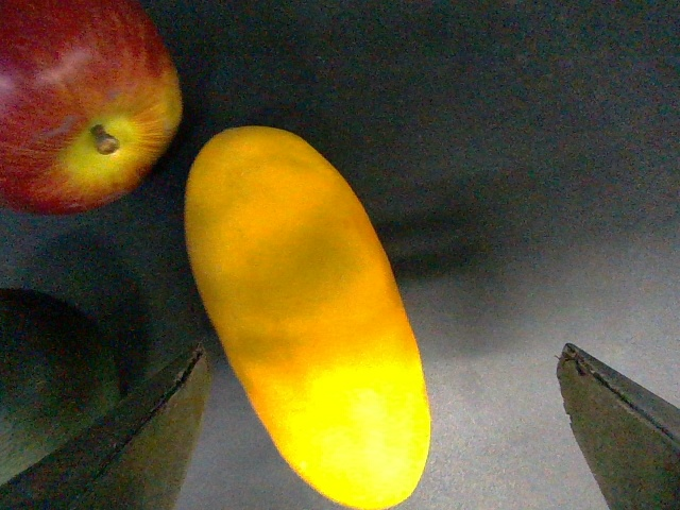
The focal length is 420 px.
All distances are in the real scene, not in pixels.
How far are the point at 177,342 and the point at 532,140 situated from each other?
0.150 meters

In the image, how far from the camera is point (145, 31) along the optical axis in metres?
0.111

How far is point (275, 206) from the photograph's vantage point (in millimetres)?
112

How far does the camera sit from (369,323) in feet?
0.362

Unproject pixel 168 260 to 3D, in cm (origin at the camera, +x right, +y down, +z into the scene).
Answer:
(-6.4, 0.0, 15.7)

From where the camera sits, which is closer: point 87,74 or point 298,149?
point 87,74

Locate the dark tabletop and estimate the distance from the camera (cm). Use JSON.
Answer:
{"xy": [553, 159], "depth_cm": 15.2}

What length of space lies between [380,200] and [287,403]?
0.079 metres

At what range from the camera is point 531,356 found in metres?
0.151

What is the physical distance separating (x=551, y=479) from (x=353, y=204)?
121 millimetres

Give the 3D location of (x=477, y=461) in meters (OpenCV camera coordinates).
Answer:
(0.049, 0.072, 0.150)

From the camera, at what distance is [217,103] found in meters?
0.158

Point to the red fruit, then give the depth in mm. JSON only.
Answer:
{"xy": [74, 96], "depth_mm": 102}

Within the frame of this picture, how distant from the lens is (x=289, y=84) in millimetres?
158

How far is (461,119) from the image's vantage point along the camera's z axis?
155mm

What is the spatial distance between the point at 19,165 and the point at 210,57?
0.268 ft

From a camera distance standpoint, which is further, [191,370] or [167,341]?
[167,341]

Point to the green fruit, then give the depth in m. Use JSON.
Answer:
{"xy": [43, 372], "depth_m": 0.117}

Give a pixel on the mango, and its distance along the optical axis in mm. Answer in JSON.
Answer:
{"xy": [303, 308], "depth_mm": 108}

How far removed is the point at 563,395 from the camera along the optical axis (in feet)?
0.323

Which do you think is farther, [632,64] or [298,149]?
[632,64]
